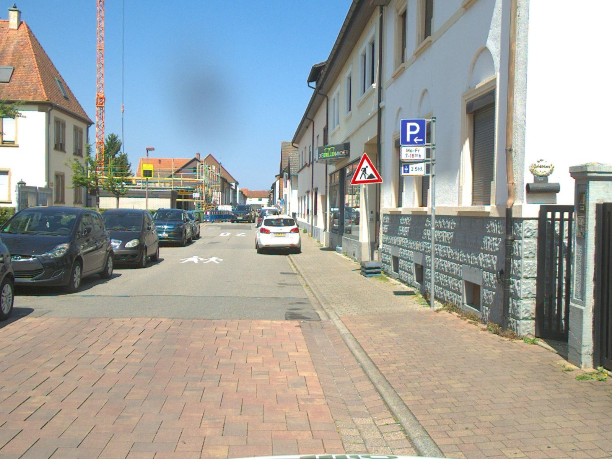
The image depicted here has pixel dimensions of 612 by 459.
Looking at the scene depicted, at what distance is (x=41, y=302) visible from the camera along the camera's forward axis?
10.9 m

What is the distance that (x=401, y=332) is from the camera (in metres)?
8.17

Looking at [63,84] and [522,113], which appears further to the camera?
[63,84]

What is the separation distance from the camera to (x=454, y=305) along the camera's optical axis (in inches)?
393

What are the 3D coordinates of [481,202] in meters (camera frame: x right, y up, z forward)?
(2.66, 0.38, 9.31)

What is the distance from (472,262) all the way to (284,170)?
2533 inches

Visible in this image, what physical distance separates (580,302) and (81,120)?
45.5m

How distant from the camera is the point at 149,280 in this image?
46.7 feet

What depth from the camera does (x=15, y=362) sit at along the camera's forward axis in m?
6.47

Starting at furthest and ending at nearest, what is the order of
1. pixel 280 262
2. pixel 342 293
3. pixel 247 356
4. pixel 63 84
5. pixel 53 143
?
pixel 63 84
pixel 53 143
pixel 280 262
pixel 342 293
pixel 247 356

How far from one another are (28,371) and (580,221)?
5.67 m

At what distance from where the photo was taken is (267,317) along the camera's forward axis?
9808mm

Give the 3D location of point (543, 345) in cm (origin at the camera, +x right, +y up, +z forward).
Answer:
(273, -127, 706)

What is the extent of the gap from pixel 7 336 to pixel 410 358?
511 centimetres

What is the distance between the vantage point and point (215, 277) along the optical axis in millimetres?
15409

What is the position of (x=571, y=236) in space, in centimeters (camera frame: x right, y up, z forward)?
(308, -8, 712)

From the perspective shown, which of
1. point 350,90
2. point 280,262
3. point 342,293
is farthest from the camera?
point 350,90

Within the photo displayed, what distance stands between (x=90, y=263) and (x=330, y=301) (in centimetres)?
532

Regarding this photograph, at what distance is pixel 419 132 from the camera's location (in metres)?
10.2

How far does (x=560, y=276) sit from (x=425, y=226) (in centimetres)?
473

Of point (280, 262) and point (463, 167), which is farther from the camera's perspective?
point (280, 262)

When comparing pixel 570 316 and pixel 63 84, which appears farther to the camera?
pixel 63 84

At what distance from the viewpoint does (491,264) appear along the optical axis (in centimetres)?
838
